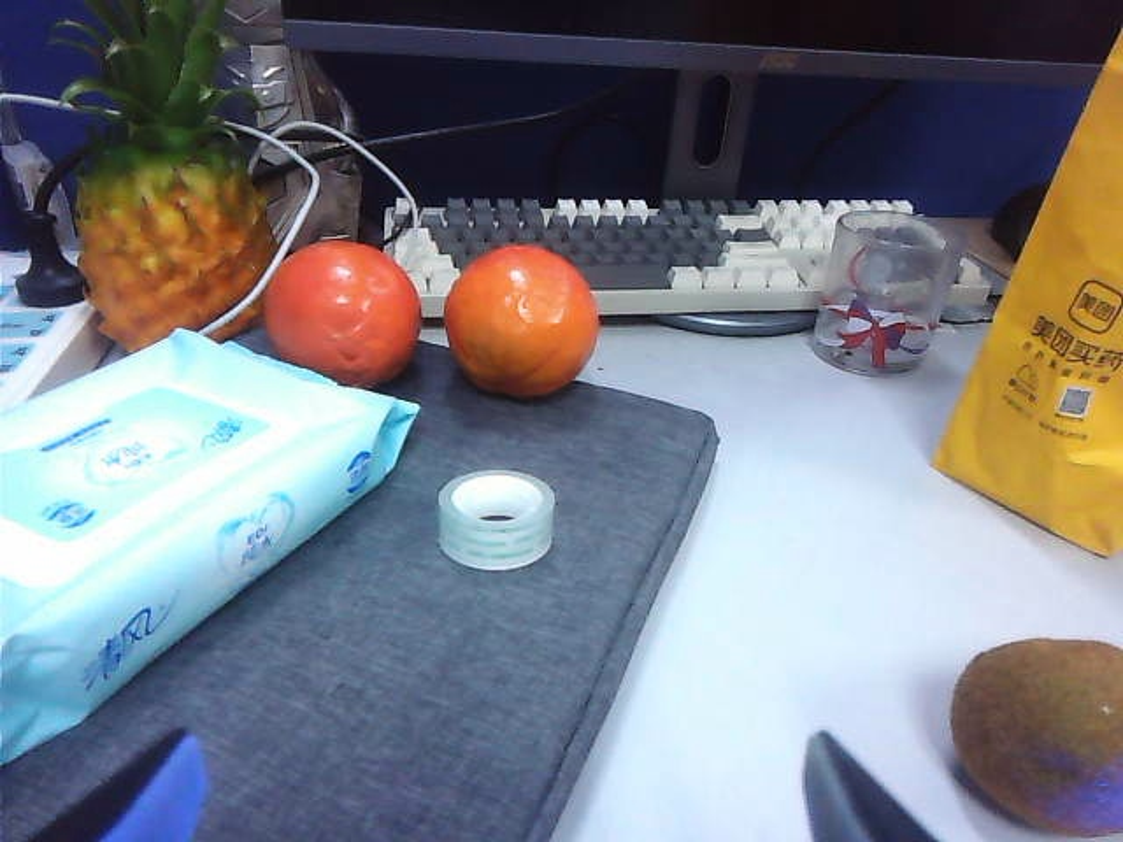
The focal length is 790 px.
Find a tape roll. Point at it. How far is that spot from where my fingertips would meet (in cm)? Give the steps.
Where the fingertips would meet: pixel (498, 742), depth ≈ 9.5 cm
Tape roll: pixel (493, 513), depth ≈ 31.2 cm
Ahead = object depth - fingertip depth = 31.2 - 9.5 = 21.7 cm
Right of the fingertips ≈ -2.3 cm
Down from the fingertips ≈ -0.3 cm
Distance = √(ahead² + right² + down²) = √(21.7² + (-2.3)² + (-0.3)²) = 21.8 cm
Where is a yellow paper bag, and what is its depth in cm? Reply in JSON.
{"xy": [1036, 430], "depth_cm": 37.2}
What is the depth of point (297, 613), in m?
0.277
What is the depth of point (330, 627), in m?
0.272
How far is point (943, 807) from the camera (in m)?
0.257
